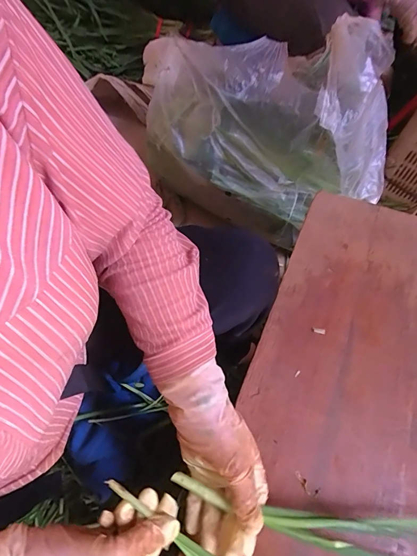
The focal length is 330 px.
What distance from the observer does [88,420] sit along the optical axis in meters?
0.511

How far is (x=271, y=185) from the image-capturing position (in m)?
0.750

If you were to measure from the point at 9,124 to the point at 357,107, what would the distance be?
20.58 inches

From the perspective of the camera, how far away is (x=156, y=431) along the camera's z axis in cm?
52.2

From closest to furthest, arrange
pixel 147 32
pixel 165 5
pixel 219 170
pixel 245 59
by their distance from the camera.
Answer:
pixel 245 59 → pixel 219 170 → pixel 147 32 → pixel 165 5

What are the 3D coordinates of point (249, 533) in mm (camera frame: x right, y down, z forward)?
(37, 230, 298)

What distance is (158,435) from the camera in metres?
0.519

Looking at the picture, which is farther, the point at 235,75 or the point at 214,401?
the point at 235,75

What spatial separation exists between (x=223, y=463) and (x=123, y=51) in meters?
1.169

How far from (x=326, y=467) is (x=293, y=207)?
53.7cm

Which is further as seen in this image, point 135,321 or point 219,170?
point 219,170

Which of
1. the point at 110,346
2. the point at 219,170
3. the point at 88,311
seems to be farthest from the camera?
the point at 219,170

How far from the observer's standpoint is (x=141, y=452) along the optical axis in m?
0.503

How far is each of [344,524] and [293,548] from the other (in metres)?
0.069

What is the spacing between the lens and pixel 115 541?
11.48 inches

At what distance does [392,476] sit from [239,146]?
61.6cm

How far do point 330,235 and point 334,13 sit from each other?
0.427m

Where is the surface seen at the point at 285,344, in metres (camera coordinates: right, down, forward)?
(0.107, 0.092, 0.461)

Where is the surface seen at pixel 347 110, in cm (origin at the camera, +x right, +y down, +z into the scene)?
(22.1, -26.6, 52.6)

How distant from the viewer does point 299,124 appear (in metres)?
0.613

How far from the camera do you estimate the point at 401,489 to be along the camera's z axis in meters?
0.368

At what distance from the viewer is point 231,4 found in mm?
935

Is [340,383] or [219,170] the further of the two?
[219,170]
